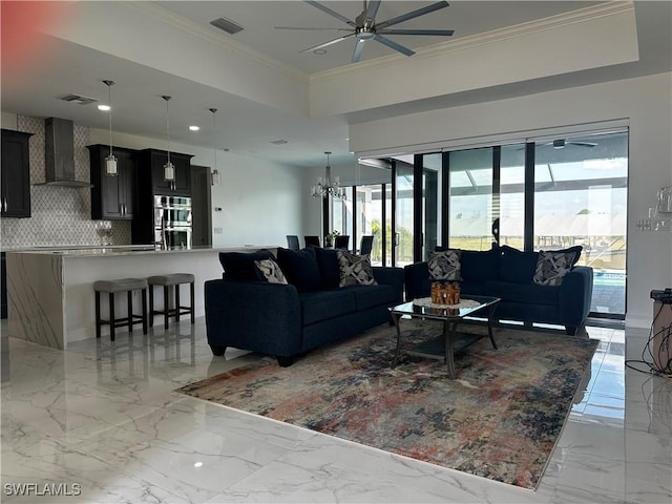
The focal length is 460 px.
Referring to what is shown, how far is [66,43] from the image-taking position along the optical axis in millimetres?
3916

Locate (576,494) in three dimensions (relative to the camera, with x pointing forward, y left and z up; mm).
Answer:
(1924, -1014, -1019)

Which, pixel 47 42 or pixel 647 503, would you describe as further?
pixel 47 42

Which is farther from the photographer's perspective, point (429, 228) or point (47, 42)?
point (429, 228)

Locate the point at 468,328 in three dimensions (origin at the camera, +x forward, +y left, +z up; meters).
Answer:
(5.15, -1.50, -0.86)

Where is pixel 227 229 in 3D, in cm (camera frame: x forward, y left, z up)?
(968, 230, 48)

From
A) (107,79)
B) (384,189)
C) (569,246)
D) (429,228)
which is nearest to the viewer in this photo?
(107,79)

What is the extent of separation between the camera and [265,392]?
10.4ft

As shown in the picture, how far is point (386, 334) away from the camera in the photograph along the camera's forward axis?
486 cm

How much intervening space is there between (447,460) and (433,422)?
427mm

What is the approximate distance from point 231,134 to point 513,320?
531cm

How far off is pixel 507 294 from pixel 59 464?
454 cm

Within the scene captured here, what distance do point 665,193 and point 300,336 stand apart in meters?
4.10

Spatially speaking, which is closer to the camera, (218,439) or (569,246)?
(218,439)

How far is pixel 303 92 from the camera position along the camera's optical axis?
21.2 feet

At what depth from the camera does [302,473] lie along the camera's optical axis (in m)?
2.10

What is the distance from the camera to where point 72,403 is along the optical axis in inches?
118

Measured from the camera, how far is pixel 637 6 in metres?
3.46

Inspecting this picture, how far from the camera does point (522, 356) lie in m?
3.99

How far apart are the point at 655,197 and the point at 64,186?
7.82 meters

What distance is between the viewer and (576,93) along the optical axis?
5.50m

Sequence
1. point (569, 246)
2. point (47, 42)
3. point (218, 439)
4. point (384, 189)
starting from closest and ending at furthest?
point (218, 439) → point (47, 42) → point (569, 246) → point (384, 189)

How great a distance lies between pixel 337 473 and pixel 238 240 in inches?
327
